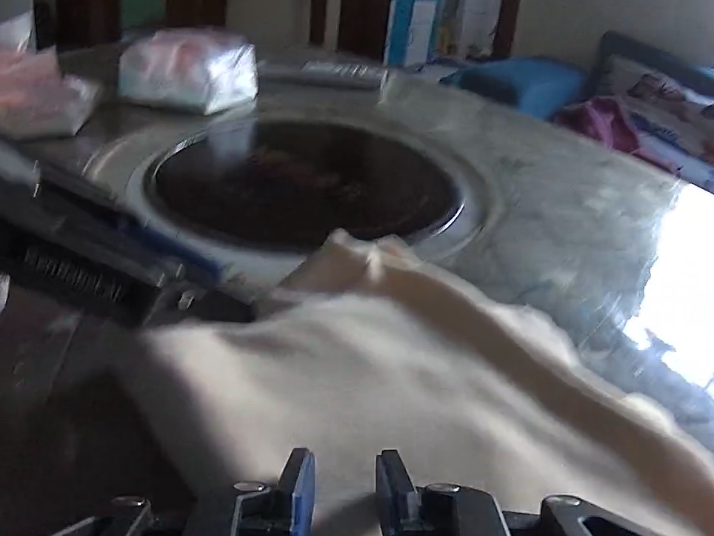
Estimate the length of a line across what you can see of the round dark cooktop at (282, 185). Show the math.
Real size ≈ 23.3 cm
Edge pixels: (145, 180), (459, 192)
Size in the image = √((459 - 145)² + (192 - 180)²) = 314 px
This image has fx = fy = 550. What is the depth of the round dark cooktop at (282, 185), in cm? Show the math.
Distance from the camera = focal length × real size / size in the image = 550 × 23.3 / 314 = 40.8 cm
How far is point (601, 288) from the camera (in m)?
0.316
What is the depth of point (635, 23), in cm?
149.5
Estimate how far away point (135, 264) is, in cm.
16.7
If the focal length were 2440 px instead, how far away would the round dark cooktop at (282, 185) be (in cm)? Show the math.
Distance from the camera = focal length × real size / size in the image = 2440 × 23.3 / 314 = 181.1 cm
